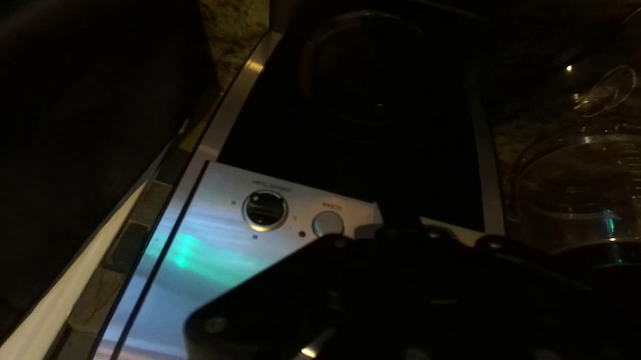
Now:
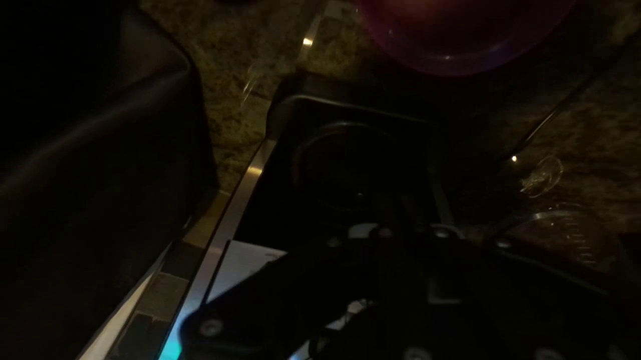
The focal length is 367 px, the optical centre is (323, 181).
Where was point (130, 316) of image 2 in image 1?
[124, 225]
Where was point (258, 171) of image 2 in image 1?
[258, 68]
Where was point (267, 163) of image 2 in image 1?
[269, 59]
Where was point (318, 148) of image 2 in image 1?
[333, 44]
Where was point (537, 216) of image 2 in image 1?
[586, 139]
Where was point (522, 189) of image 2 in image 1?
[576, 106]
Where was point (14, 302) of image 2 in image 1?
out of view
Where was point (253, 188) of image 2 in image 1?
[249, 90]
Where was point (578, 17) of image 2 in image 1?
out of view
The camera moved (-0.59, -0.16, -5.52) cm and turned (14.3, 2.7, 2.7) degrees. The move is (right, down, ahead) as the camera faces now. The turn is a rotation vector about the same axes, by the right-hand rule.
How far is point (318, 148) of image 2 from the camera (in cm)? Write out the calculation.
In image 1: (333, 44)
Lens distortion: small
Corrected for the turn = (333, 44) rotated by (-14.3, -2.7, -2.7) degrees = (312, 141)
Parallax in y = 141 - 148 = -7 px, too small to triangulate
Depth by eye ≈ 39.9 cm
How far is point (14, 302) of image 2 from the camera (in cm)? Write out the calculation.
In image 1: out of view, so can't triangulate
Depth by eye ≈ 27.8 cm
